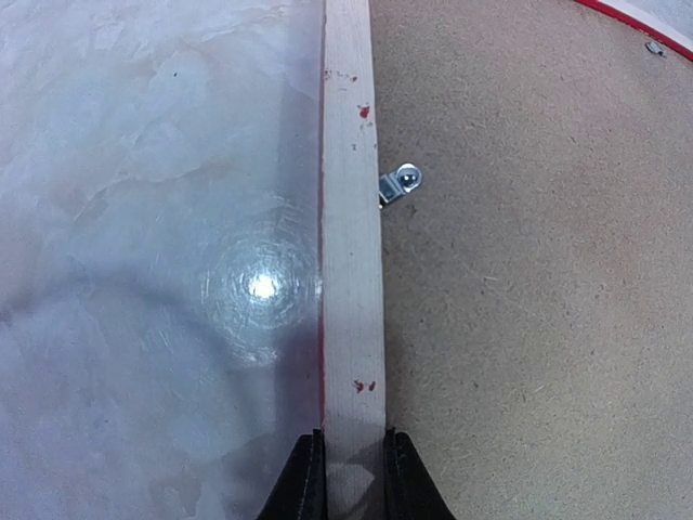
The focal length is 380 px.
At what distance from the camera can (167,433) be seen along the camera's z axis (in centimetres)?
9.9

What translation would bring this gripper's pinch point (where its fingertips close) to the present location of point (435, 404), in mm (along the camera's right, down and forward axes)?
(25, -8, 12)

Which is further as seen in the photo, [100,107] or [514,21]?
[514,21]

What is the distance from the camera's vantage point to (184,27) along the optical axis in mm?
126

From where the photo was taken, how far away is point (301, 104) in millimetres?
125

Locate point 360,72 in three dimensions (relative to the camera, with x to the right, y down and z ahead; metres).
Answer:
(0.004, -0.061, 0.114)

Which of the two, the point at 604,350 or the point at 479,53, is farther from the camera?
the point at 479,53

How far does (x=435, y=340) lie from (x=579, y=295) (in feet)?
0.187

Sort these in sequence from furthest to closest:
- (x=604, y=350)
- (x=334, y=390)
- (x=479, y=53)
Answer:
1. (x=479, y=53)
2. (x=604, y=350)
3. (x=334, y=390)

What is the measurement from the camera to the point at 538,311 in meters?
0.114

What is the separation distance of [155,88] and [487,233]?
0.423 ft

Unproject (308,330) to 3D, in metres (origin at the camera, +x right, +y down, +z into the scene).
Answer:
(-0.011, 0.020, 0.110)

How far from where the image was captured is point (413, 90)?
127 millimetres

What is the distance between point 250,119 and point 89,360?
9.6 cm

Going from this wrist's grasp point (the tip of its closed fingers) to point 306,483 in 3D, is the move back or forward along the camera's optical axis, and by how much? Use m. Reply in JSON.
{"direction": "back", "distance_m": 0.023}

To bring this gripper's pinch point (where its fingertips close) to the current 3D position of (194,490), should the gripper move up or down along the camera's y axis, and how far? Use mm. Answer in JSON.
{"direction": "down", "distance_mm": 20}

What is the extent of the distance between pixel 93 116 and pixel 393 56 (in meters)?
0.116

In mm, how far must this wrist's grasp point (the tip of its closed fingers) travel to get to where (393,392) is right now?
21

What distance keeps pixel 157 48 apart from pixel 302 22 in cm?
5.9

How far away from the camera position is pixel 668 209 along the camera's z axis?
13.1cm

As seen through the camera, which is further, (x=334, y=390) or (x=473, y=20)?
(x=473, y=20)

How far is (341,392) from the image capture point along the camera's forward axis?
0.304ft

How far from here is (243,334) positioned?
108mm

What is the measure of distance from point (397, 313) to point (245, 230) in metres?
0.052

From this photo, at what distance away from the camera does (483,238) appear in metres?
0.118

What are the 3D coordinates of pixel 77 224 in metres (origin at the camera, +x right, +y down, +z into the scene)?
(-0.092, -0.012, 0.107)

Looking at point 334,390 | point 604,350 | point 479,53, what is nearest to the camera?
point 334,390
